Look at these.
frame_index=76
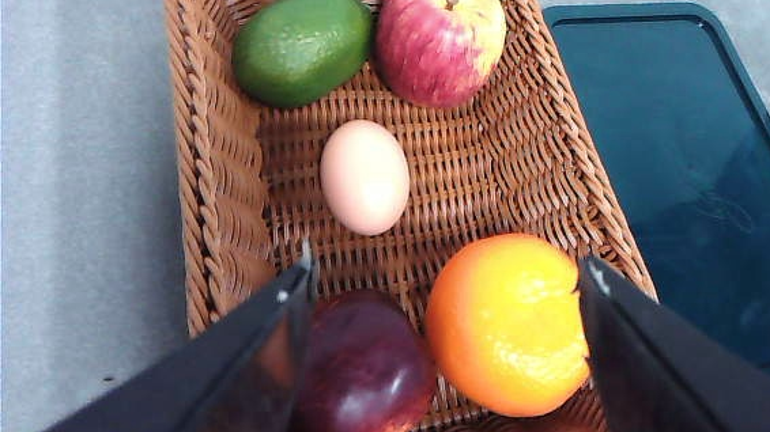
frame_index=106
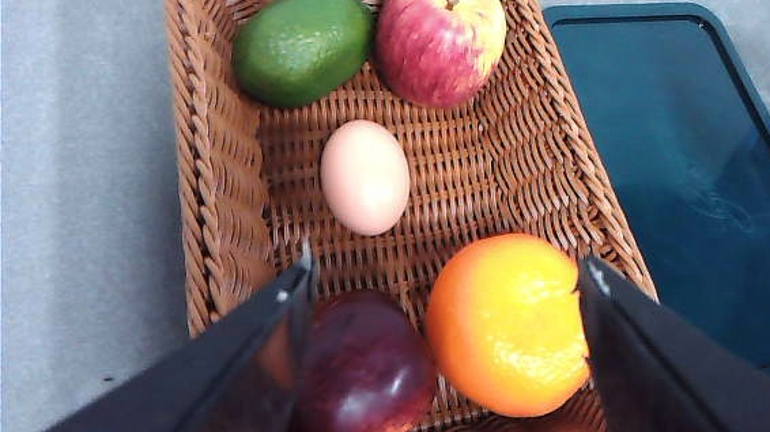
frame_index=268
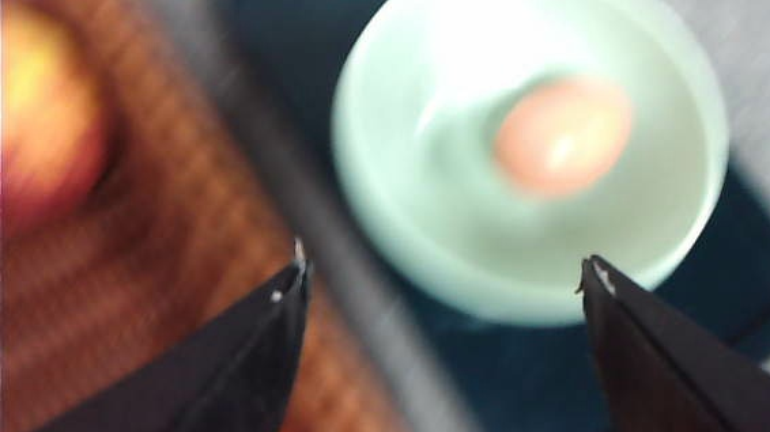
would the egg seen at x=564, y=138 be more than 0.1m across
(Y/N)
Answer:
N.
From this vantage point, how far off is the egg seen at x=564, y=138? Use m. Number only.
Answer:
0.263
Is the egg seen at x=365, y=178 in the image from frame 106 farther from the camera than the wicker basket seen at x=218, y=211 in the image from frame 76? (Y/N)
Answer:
Y.
